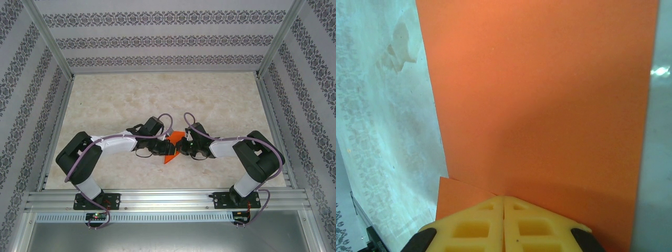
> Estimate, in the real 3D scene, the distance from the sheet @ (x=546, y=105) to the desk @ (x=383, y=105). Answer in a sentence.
The 3D distance between the sheet @ (x=546, y=105) and the desk @ (x=383, y=105) comes to 17.2 centimetres.
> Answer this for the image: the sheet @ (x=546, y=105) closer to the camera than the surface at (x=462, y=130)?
Yes
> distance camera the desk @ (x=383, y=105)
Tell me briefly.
The scene depth at the desk @ (x=383, y=105) is 18.7 centimetres.
